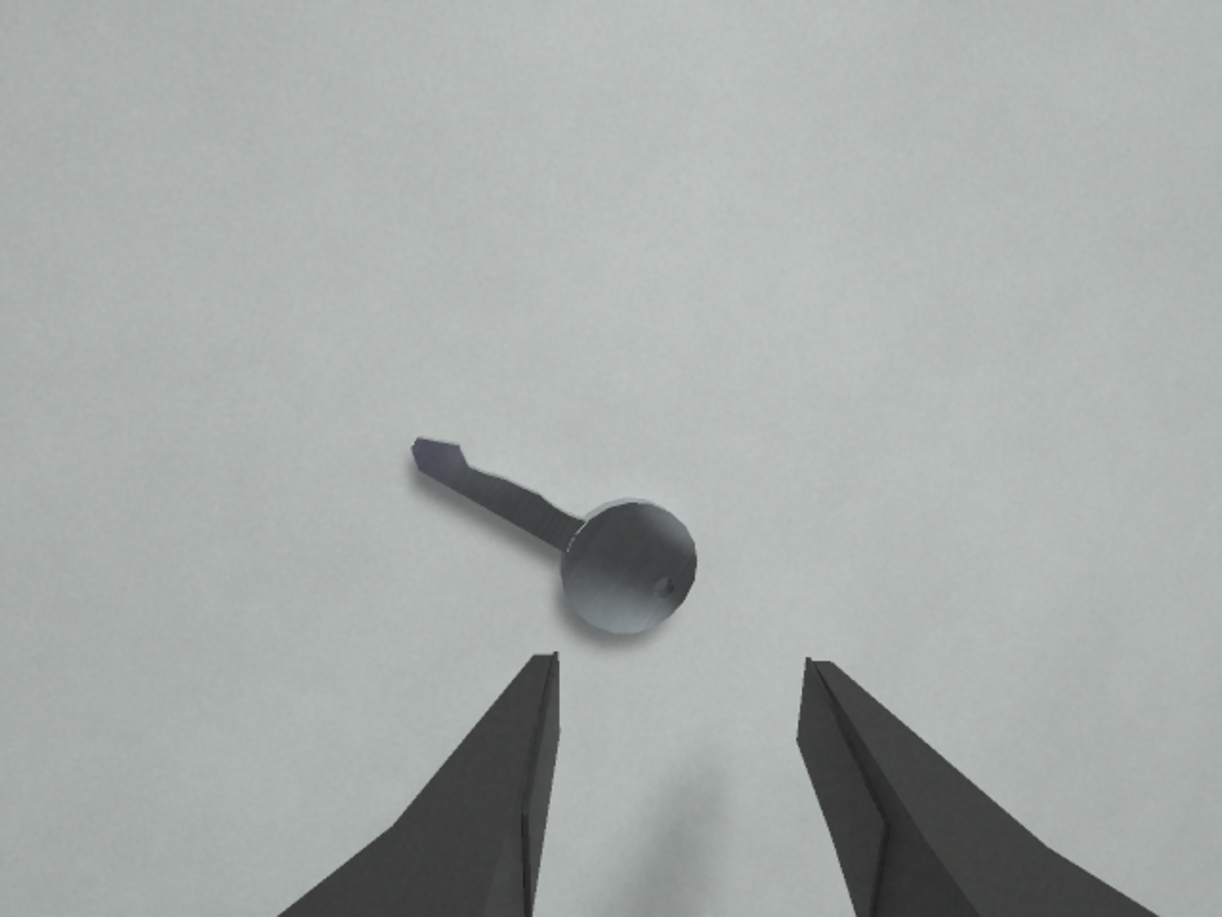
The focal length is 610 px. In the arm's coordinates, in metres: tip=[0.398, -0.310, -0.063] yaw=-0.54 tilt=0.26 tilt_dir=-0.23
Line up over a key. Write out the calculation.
Key: pixel (590, 547)
Going straight down, the gripper lands at: (648, 643)
Error right in the picture ≈ -0.013 m
Error up in the picture ≈ 0.022 m
Picture right, in the arm's axes = (cos(yaw), sin(yaw)) = (cos(-0.54), sin(-0.54)) = (0.858, -0.514)
Picture up, in the arm's axes = (-sin(yaw), cos(yaw)) = (0.514, 0.858)
Move = error right · picture right + error up · picture up = -0.013 · (0.858, -0.514) + 0.022 · (0.514, 0.858) = (0.000, 0.026) m
Goal = tip + move = (0.398, -0.310) + (0.000, 0.026) = (0.398, -0.284) m
Distance to move = √(0.000² + 0.026²) = 0.026 m
Lined up already (within 0.02 m)? 0.026 ≥ 0.02, so no
